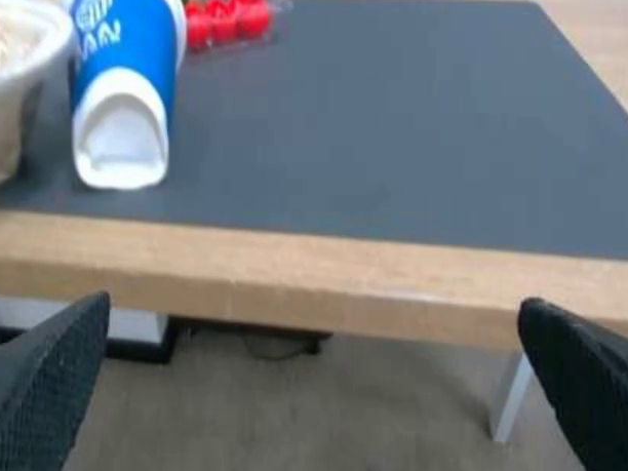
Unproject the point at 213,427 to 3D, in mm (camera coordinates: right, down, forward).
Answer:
(-228, 329, 1105)

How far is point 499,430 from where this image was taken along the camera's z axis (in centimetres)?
111.4

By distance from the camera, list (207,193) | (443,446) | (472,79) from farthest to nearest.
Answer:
(443,446), (472,79), (207,193)

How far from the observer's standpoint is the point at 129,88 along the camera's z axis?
27.6 cm

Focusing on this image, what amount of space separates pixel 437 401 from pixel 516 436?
0.582 ft

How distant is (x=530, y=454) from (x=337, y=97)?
3.110 ft

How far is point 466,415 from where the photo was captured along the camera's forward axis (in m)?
1.177

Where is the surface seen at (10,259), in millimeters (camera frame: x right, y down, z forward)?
(-166, 9, 260)

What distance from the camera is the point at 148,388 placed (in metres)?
1.164

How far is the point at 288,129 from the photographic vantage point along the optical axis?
0.367m

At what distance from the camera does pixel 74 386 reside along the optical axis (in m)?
0.092

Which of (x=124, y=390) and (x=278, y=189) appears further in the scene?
(x=124, y=390)

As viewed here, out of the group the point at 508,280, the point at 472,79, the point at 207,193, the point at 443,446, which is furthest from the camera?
the point at 443,446

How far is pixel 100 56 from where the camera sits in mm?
289

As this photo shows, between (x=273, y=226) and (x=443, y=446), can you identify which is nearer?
(x=273, y=226)

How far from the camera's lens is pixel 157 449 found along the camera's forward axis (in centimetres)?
105.2

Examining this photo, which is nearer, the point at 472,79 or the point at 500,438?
the point at 472,79

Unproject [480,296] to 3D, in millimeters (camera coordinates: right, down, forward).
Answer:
(79, 22, 246)

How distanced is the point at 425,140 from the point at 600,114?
13.6 centimetres

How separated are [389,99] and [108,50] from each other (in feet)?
0.698

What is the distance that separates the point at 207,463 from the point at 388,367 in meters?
0.485

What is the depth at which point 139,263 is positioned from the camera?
25.8 centimetres

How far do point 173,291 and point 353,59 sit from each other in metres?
0.278
